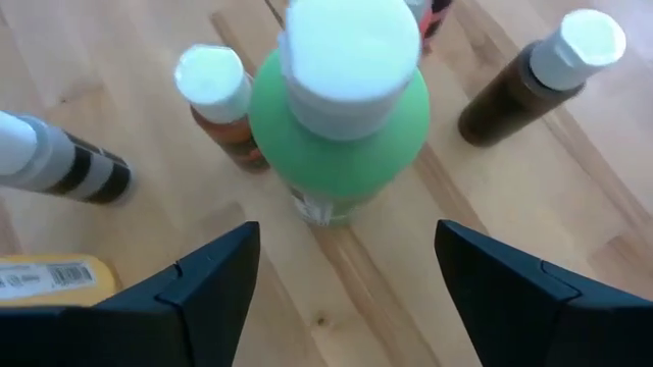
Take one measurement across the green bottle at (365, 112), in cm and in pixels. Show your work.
Real span ≈ 4.9 cm
Edge pixels: (250, 112), (429, 112)
Apparent span = 429 - 250 = 179 px
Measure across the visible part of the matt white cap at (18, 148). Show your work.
Real span ≈ 2.2 cm
Edge pixels: (18, 118), (18, 170)
Apparent span = 170 - 118 = 52 px
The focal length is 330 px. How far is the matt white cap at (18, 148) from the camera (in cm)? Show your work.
Distance = focal length * real span / apparent span = 330 * 2.2 / 52 = 14.0 cm
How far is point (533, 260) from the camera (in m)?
0.075
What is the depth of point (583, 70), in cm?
13.6
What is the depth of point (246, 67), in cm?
24.0
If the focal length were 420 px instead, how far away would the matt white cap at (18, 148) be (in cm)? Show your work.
Distance = focal length * real span / apparent span = 420 * 2.2 / 52 = 17.8 cm
